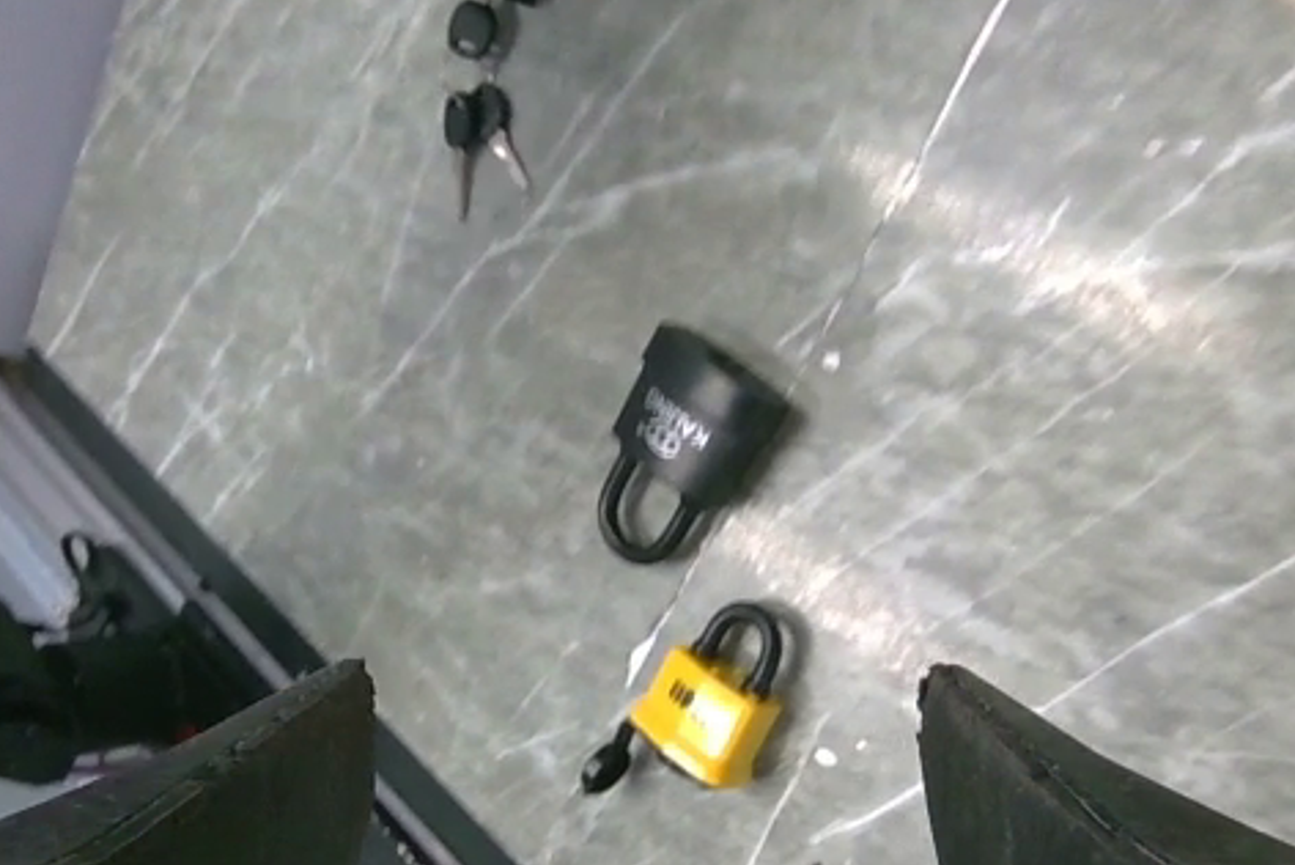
Prompt: Does nudging the key at (x=495, y=105) on its left side, as the camera sees it, move it farther or closer, relative to the yellow padlock at (x=709, y=709)?
Response: closer

Prompt: After applying np.flipud to the image, which would appear higher, the yellow padlock at (x=709, y=709) or the black padlock at (x=698, y=421)?
Response: the yellow padlock

Prompt: If the photo is rotated 90 degrees clockwise, which ends up farther left: the black padlock at (x=698, y=421) or the key at (x=495, y=105)?
Response: the black padlock

Prompt: If the image were rotated 180 degrees, which side of the key at (x=495, y=105) would the yellow padlock at (x=709, y=709) be on, right or left?
Response: left

